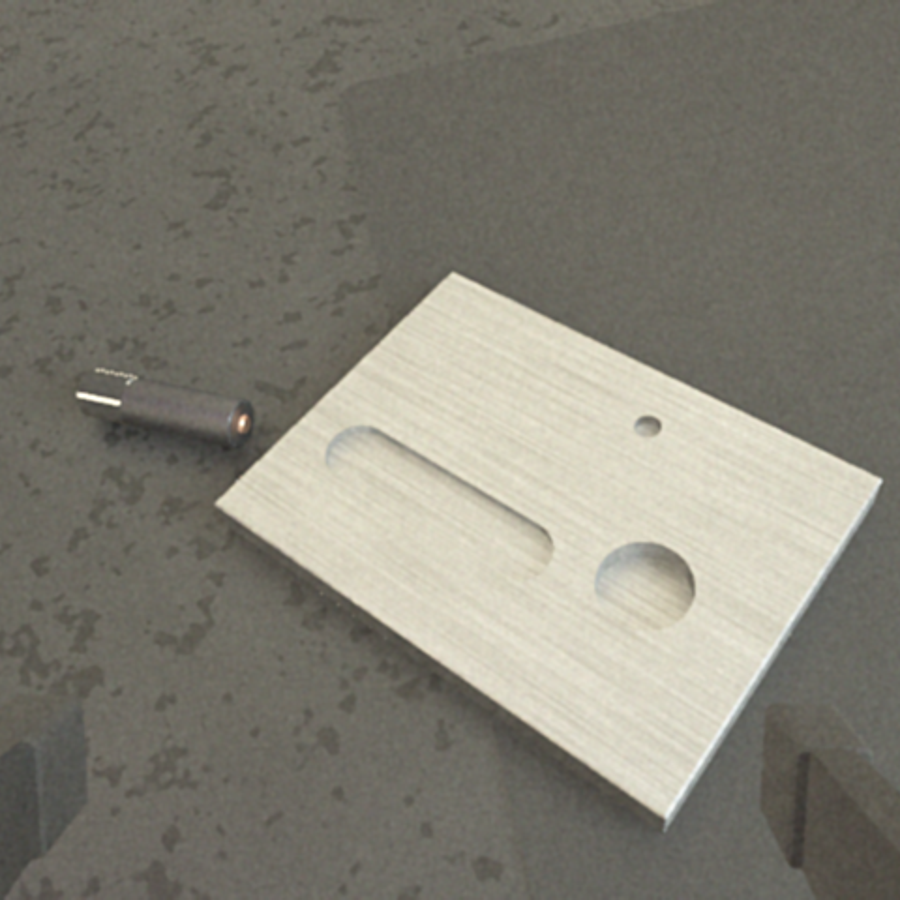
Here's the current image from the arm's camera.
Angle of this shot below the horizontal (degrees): 54
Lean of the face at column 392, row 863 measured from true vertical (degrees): 90
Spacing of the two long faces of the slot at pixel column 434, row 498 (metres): 0.02
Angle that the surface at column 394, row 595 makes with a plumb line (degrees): 90
